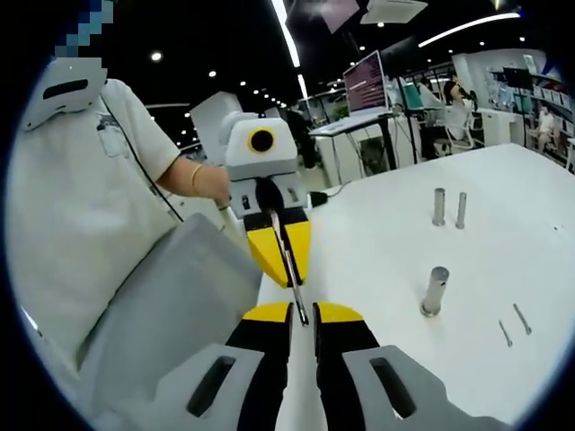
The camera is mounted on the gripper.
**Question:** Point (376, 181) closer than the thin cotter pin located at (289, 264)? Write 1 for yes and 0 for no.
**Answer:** 0

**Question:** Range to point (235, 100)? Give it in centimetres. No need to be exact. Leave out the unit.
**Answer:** 383

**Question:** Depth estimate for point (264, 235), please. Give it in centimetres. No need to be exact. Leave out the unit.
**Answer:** 13

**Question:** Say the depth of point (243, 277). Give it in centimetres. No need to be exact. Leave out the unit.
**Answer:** 30

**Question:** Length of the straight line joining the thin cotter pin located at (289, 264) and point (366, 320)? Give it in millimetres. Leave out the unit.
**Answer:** 139

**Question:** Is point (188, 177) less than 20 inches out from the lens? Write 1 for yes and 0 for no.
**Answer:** 1

